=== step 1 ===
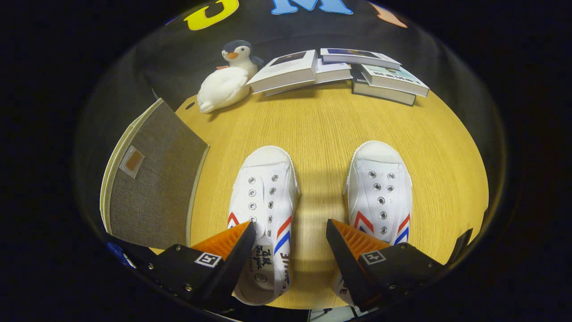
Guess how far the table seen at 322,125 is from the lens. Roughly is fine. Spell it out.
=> Twenty-six centimetres
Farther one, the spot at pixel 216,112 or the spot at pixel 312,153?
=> The spot at pixel 216,112
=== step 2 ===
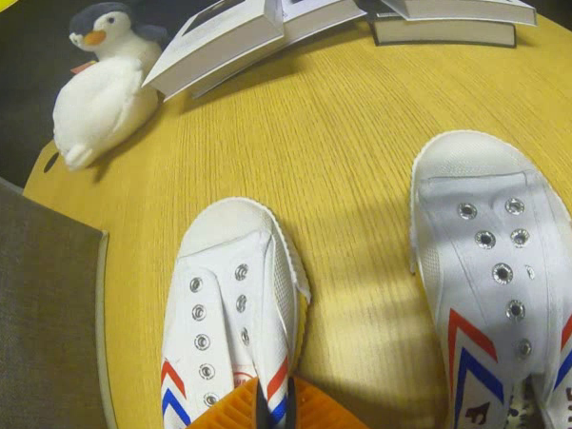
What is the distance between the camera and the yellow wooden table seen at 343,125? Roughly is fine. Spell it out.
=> Twenty-five centimetres
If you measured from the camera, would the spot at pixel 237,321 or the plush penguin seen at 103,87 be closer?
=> The spot at pixel 237,321
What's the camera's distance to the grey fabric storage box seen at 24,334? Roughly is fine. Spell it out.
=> Sixteen centimetres
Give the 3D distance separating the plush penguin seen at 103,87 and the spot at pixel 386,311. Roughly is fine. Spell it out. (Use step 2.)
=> Forty-one centimetres
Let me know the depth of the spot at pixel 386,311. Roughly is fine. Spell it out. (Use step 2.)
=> Seventeen centimetres
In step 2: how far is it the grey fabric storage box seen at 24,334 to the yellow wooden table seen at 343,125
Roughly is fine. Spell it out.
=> Thirty-two centimetres
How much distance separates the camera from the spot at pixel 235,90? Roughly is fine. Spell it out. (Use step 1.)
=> Thirty-two centimetres
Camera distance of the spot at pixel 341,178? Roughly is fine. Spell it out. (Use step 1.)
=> Twenty-one centimetres
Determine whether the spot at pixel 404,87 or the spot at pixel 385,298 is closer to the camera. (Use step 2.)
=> The spot at pixel 385,298
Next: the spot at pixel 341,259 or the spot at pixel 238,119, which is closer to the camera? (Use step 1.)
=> The spot at pixel 341,259
